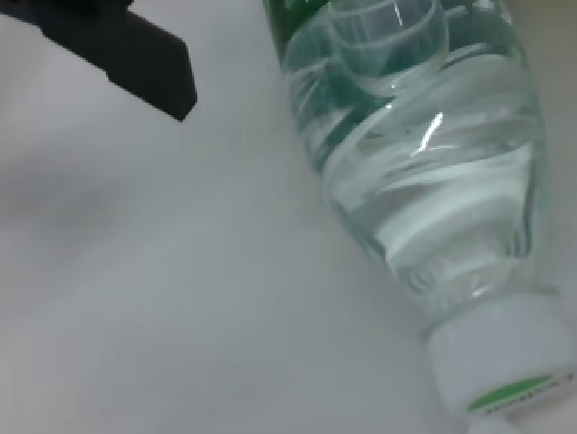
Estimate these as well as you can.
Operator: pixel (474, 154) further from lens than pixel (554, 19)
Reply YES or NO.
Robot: NO.
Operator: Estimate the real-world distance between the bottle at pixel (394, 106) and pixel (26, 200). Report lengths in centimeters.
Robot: Roughly 13.2 cm.
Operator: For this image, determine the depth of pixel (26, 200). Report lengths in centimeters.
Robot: Roughly 28.4 cm.
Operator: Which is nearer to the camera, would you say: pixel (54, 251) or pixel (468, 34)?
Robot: Pixel (468, 34).
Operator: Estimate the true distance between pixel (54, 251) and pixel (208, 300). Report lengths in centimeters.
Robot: Roughly 5.0 cm.
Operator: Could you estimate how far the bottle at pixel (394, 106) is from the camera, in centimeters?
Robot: Roughly 20.0 cm.
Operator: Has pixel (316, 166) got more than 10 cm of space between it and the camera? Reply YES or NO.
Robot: YES.
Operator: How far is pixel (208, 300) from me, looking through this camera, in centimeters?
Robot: Roughly 25.6 cm.
